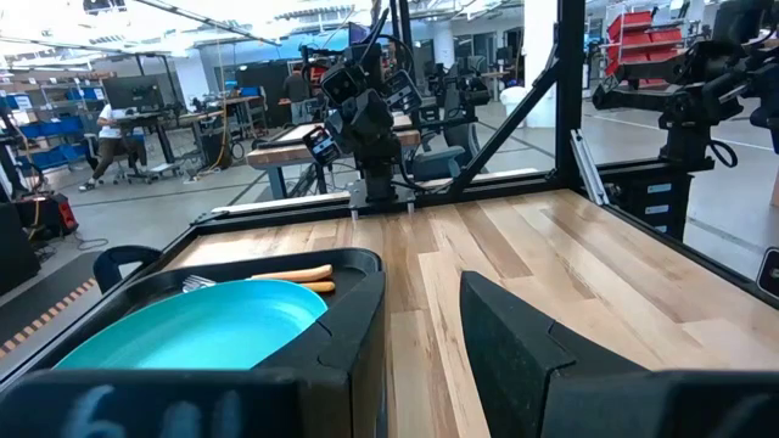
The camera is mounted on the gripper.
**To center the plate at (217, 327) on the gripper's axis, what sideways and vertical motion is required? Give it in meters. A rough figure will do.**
The gripper should go 0.21m left and 0.20m down.

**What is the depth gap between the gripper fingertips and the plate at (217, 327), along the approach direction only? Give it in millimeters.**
The plate at (217, 327): 274mm.

